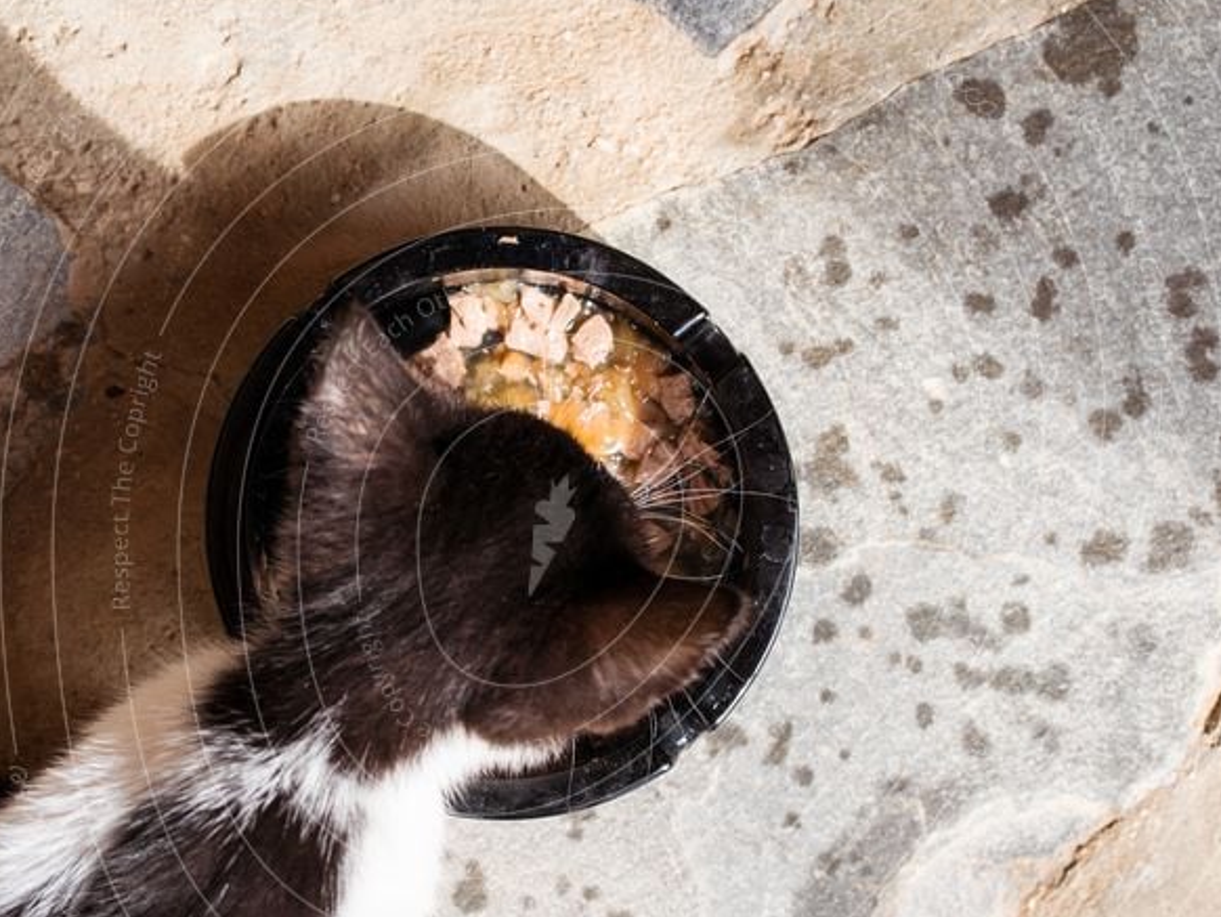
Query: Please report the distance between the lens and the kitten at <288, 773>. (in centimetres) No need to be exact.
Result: It's 36 cm away.
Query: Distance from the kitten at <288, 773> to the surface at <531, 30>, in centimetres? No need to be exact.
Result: I'd say 21 cm.
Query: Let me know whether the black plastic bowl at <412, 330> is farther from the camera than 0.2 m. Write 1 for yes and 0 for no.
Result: 1
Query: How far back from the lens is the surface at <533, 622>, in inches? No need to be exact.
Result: About 14 in.
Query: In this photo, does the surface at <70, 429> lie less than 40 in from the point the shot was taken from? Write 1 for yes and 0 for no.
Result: 1
